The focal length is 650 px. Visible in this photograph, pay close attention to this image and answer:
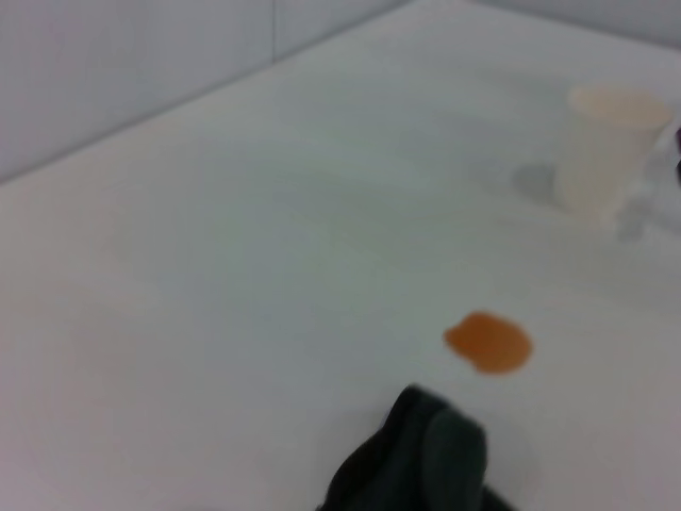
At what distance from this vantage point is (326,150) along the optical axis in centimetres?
54.0

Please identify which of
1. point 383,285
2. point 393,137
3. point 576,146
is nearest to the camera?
point 383,285

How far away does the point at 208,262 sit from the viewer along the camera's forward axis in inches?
16.18

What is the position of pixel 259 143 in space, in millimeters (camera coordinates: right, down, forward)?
(-62, -96, 541)

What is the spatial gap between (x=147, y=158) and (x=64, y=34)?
102 millimetres

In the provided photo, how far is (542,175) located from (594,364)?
0.213 metres

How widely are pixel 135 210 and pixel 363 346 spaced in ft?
0.638

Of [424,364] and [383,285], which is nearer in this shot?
[424,364]

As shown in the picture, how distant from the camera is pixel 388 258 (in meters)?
0.431

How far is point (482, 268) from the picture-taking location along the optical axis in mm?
430

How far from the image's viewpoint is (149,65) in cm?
53.5

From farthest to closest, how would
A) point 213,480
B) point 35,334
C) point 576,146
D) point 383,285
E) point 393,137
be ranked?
point 393,137, point 576,146, point 383,285, point 35,334, point 213,480

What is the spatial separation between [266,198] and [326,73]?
246 mm

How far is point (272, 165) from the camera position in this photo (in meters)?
0.513

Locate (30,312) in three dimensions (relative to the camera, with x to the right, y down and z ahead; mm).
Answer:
(-169, 30, 364)

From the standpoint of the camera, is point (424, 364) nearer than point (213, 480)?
No

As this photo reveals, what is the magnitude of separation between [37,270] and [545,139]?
0.433 meters

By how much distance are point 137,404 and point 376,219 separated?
0.709ft

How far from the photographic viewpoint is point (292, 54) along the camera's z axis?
69.9 centimetres

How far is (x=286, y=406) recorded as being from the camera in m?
0.327

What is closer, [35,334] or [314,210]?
[35,334]

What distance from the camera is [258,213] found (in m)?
0.459

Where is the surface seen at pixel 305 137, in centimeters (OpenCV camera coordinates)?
(-2.4, -10.3, 55.5)
